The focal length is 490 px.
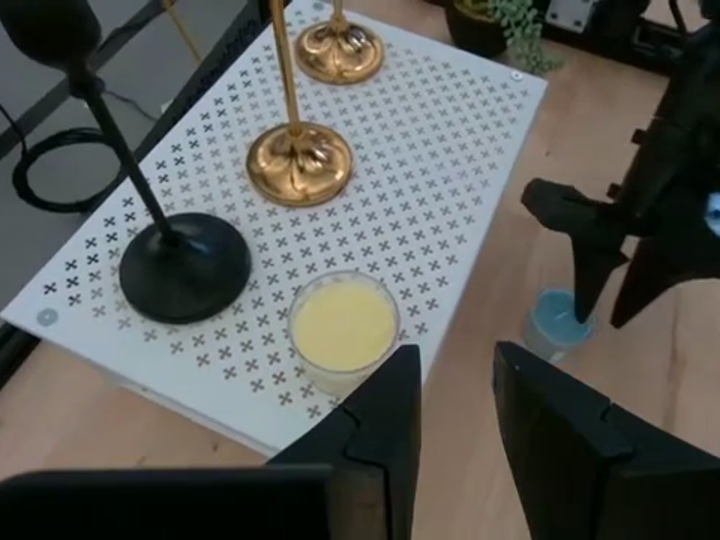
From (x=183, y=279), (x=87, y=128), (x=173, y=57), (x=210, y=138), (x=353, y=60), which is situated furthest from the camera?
(x=173, y=57)

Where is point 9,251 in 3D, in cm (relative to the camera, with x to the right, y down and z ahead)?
(-95.7, -5.1, 142.4)

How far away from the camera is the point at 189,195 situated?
0.308 meters

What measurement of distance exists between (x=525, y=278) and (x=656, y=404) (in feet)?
0.494

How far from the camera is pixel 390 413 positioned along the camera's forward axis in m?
0.072

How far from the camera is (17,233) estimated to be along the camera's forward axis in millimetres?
1453

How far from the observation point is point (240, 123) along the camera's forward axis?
0.337 meters

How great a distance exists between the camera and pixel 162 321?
10.40 inches

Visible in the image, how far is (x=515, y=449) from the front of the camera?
0.289 ft

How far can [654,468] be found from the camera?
5.2cm

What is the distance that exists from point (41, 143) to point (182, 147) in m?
1.565

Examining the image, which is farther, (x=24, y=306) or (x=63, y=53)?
(x=24, y=306)

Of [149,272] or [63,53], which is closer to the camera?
[63,53]

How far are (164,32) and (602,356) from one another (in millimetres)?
2022

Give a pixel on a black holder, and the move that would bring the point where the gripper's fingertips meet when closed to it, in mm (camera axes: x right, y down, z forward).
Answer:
(171, 263), offset (-117, -24, 152)

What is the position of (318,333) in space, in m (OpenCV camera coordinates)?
(-0.018, 0.029, 0.224)

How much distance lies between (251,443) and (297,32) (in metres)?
0.303

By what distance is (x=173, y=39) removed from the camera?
1887 millimetres
